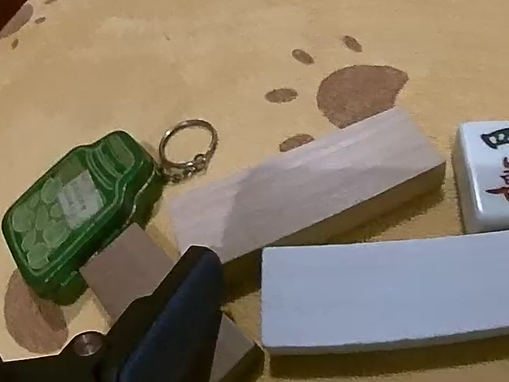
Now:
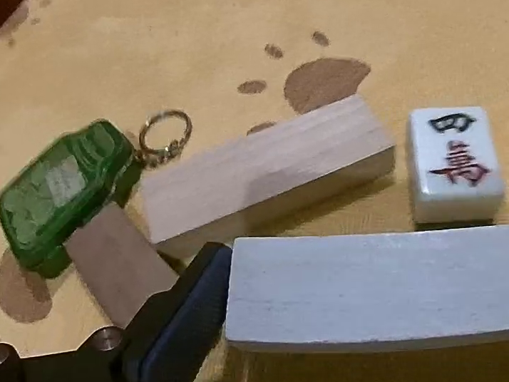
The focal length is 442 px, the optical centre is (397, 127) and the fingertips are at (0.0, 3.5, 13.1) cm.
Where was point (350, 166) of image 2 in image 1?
[400, 185]
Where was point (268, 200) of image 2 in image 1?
[318, 223]
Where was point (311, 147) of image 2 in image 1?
[355, 164]
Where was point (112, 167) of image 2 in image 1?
[132, 184]
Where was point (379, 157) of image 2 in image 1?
[429, 175]
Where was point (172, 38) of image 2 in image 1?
[190, 41]
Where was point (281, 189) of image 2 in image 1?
[330, 211]
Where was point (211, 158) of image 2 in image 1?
[245, 176]
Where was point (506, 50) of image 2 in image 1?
out of view
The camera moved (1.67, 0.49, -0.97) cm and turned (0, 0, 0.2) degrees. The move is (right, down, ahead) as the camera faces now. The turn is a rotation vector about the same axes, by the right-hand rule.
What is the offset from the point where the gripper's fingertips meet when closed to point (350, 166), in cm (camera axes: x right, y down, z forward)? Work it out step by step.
Match in image 1: (400, 185)
Lens distortion: small
With the camera's turn undone = (400, 185) rotated by (0, 0, -0.2) degrees = (400, 185)
Shift in x = 400 - 350 = 50 px
Pixels from centre = 400 - 397 = 3 px
Depth = (focal length * move right - pixels from centre * move ahead) / shift = (442 * 1.67 - 3 * (-0.97)) / 50 = (738.14 - (-2.91)) / 50 = 741.05 / 50 = 14.8 cm
Right of the camera = (x - centre x) * depth / focal length = (350 - 397) * 14.8 / 442 = -1.6 cm
Down from the camera = (y - centre y) * depth / focal length = (166 - 127) * 14.8 / 442 = 1.3 cm
From the fingertips = (right, down, depth) - fingertips = (-1.6, 1.3, 14.8) - (0.0, 3.5, 13.1) = (-1.6, -2.2, 1.7) cm
Between the fingers? no
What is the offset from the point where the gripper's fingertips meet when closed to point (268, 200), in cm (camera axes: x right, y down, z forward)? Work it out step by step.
Match in image 1: (318, 223)
Lens distortion: small
With the camera's turn undone = (318, 223) rotated by (0, 0, -0.2) degrees = (318, 223)
Shift in x = 318 - 268 = 50 px
Pixels from centre = 318 - 397 = -79 px
Depth = (focal length * move right - pixels from centre * move ahead) / shift = (442 * 1.67 - (-79) * (-0.97)) / 50 = (738.14 - 76.63) / 50 = 661.51 / 50 = 13.2 cm
Right of the camera ≈ -4.0 cm
Down from the camera ≈ 2.3 cm
From the fingertips = (right, down, depth) - fingertips = (-4.0, 2.3, 13.2) - (0.0, 3.5, 13.1) = (-4.0, -1.2, 0.1) cm
Between the fingers? maybe
